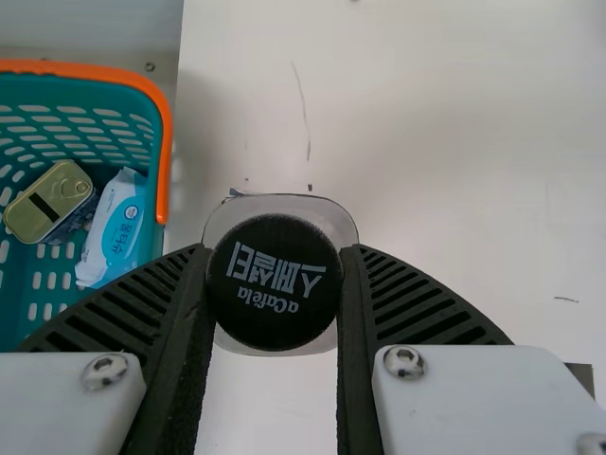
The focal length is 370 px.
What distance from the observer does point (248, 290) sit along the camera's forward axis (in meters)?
0.105

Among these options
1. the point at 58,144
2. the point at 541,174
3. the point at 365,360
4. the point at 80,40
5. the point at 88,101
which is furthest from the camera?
the point at 80,40

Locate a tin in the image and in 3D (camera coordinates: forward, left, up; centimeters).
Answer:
(51,200), at (41.6, 28.6, 2.4)

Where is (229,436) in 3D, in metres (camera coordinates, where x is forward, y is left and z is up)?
(0.301, 0.060, -0.176)

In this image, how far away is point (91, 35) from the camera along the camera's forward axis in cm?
46.6

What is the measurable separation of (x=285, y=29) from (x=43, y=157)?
31.9cm

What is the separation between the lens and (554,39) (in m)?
0.385

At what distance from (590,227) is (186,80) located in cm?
41.3

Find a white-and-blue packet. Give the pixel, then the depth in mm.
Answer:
(114, 228), 416 mm

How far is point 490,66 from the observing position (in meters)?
0.374

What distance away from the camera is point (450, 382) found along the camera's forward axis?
6.3 cm

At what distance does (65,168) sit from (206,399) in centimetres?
30.9

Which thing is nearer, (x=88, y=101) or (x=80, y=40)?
(x=88, y=101)

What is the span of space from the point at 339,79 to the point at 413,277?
30.1 cm

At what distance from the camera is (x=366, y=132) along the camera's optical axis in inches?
13.94

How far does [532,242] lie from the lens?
345mm

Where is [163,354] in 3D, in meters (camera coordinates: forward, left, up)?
(0.079, 0.030, -0.028)

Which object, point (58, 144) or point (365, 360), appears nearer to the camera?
point (365, 360)

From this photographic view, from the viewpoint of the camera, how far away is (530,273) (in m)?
0.340
